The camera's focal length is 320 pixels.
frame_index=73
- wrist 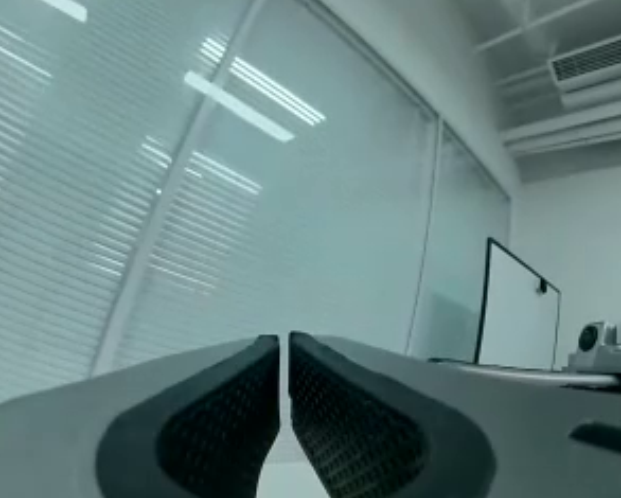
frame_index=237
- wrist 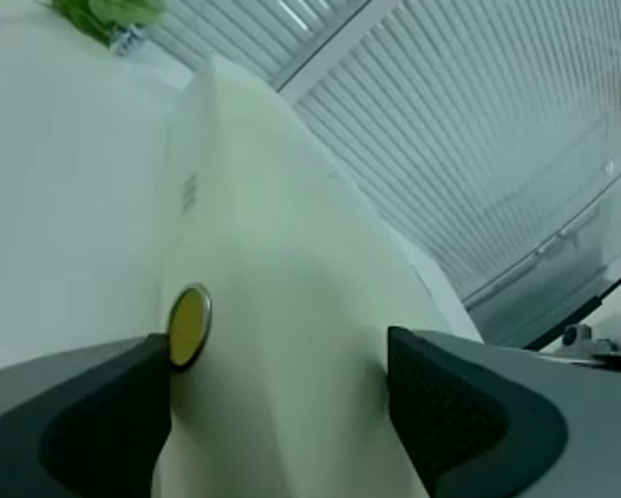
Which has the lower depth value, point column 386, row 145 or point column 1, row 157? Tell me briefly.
It's point column 1, row 157.
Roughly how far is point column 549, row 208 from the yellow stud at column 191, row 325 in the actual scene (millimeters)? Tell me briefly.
Close to 1154 mm.
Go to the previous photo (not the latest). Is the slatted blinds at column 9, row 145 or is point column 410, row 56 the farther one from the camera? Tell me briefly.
Point column 410, row 56 lies farther out.
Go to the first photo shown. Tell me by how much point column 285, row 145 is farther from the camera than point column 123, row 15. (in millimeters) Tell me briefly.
Close to 354 mm.
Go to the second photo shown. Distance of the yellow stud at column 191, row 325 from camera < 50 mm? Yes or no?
no
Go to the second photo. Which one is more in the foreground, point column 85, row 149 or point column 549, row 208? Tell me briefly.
Point column 85, row 149 is in front.
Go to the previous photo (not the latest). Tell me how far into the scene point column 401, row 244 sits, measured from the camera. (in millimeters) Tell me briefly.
About 1322 mm.
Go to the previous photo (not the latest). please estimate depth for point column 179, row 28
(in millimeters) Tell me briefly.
It's roughly 700 mm from the lens.
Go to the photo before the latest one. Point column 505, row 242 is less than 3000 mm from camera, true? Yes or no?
yes
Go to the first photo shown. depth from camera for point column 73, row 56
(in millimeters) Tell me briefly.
537 mm or so.
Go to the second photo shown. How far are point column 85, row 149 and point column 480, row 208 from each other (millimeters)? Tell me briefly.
The distance is about 865 mm.
